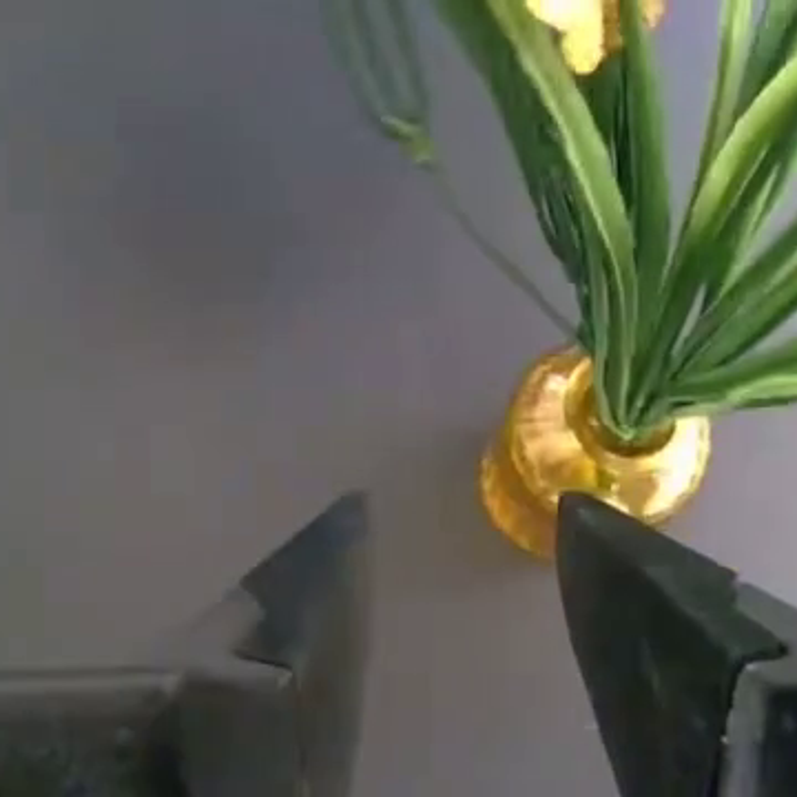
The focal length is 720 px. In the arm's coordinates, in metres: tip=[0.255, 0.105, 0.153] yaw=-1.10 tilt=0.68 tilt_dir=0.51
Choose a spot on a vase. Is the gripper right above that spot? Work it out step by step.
Vase: at (554, 454)
Where the gripper would land: (456, 592)
Error right in the image ~ 0.026 m
Error up in the image ~ 0.032 m
Image right, in the arm's axes = (cos(yaw), sin(yaw)) = (cos(-1.10), sin(-1.10)) = (0.454, -0.891)
Image up, in the arm's axes = (-sin(yaw), cos(yaw)) = (0.891, 0.454)
Move = error right * image right + error up * image up = 0.026 * (0.454, -0.891) + 0.032 * (0.891, 0.454) = (0.040, -0.009) m
New position = tip + move = (0.255, 0.105) + (0.040, -0.009) = (0.295, 0.096) m
Length of the move = sqrt(0.040**2 + (-0.009)**2) = 0.041 m
Lined up (within 0.02 m)? 0.041 >= 0.02, so no
